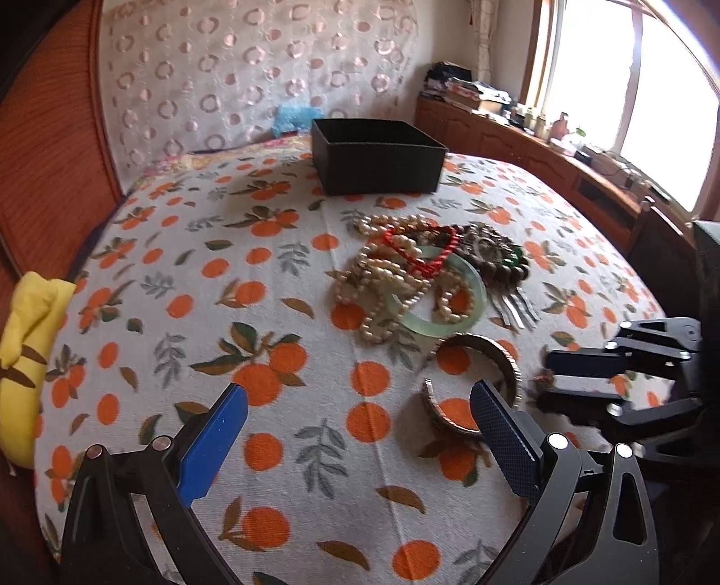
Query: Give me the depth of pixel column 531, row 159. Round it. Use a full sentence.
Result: The z-distance from the camera to pixel column 531, row 159 is 113 cm.
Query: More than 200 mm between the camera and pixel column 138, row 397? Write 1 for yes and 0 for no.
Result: 0
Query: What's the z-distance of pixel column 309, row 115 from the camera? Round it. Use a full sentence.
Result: Looking through the camera, pixel column 309, row 115 is about 166 cm away.
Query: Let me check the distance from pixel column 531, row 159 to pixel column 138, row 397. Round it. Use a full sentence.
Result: A straight line from pixel column 531, row 159 to pixel column 138, row 397 would be 169 cm long.
